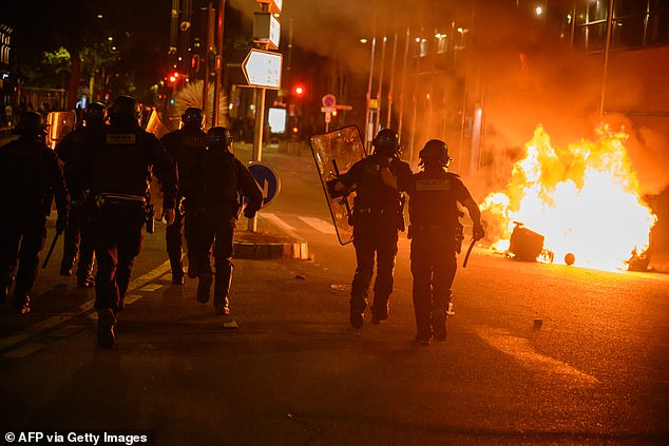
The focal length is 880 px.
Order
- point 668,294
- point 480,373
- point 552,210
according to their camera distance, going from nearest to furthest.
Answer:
point 480,373 < point 668,294 < point 552,210

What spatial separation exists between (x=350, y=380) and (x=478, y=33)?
1966 centimetres

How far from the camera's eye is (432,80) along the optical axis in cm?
3328

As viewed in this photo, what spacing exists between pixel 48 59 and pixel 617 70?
39629mm

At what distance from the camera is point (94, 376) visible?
205 inches

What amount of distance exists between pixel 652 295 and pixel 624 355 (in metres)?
3.66

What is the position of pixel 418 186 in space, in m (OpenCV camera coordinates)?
(0.67, -0.30, 7.00)

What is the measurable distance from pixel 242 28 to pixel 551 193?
2694 cm

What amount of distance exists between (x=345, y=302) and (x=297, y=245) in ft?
10.3

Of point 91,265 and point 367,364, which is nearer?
point 367,364

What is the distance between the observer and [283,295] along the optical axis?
858 cm

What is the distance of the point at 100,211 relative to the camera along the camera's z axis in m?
6.14

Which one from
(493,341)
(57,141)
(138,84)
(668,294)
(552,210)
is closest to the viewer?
(493,341)

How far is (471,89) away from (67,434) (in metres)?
24.8

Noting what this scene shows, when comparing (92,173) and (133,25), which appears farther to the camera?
(133,25)

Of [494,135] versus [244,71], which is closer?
[244,71]

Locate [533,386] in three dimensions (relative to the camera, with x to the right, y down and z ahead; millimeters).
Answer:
(1297, 1066, 5711)

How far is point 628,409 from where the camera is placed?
5316 mm

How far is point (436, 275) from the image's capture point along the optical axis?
7.02 m

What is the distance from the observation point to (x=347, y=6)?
21.5 metres

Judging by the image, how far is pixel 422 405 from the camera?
5082 mm

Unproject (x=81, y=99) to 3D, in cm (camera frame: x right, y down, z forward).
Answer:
(-1839, -898, 6372)

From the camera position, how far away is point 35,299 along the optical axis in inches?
299
